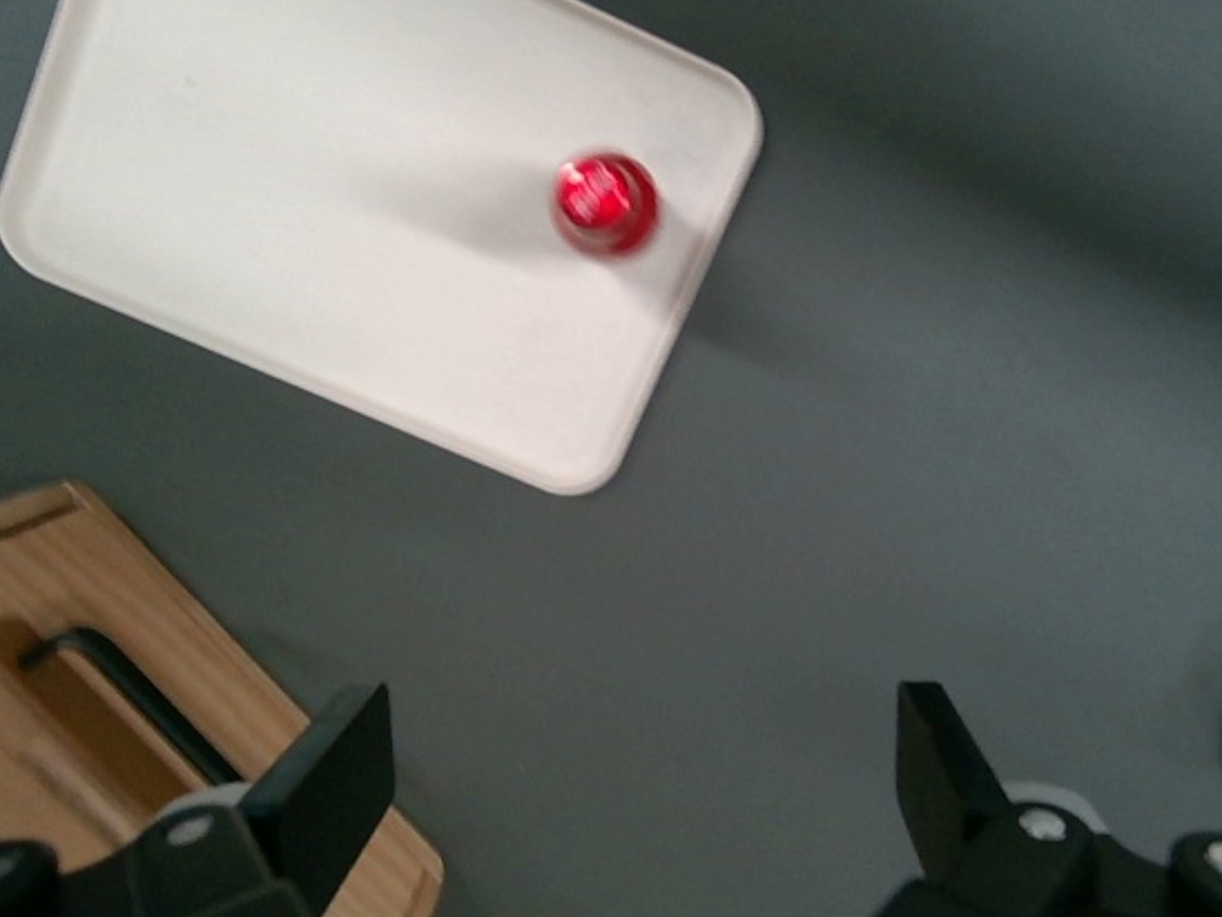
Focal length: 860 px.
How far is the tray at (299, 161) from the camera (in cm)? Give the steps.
Real size ≈ 39.1 cm
Edges: (51, 23), (695, 293)
Size in pixels = √((695 − 51)² + (293 − 23)²) = 698 px
Distance from the camera = focal length × real size / size in pixels = 860 × 39.1 / 698 = 48.2 cm
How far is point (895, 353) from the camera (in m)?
0.530
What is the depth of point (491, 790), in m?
0.562
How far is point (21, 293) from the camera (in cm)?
49.7
